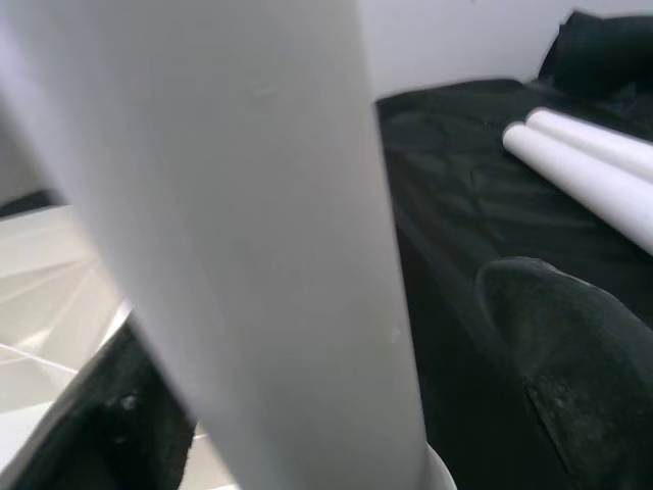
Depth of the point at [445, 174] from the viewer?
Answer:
The camera is 41.5 cm from the point at [445, 174].
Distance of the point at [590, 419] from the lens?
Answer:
6.2 cm, roughly.
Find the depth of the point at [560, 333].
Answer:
I'd estimate 7.0 cm.
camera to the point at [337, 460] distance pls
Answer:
I'd say 6.6 cm.
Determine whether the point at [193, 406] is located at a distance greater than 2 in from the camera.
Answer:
yes
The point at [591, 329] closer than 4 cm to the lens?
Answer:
no
